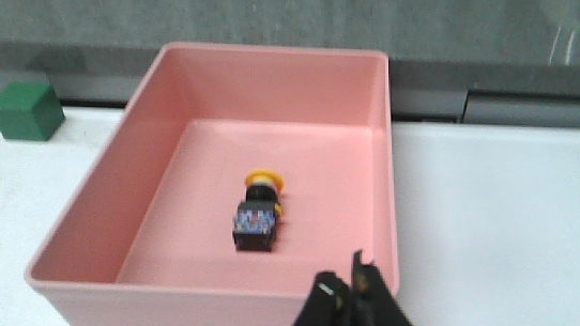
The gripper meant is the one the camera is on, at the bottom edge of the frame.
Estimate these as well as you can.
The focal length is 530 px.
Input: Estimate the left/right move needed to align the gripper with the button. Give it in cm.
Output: 8 cm to the left.
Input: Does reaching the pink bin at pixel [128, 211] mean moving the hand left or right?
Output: Left.
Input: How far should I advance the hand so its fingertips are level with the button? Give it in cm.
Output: Approximately 33 cm.
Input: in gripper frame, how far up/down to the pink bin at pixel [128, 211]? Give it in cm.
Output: 13 cm down.
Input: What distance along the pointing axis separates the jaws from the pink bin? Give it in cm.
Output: Approximately 33 cm.
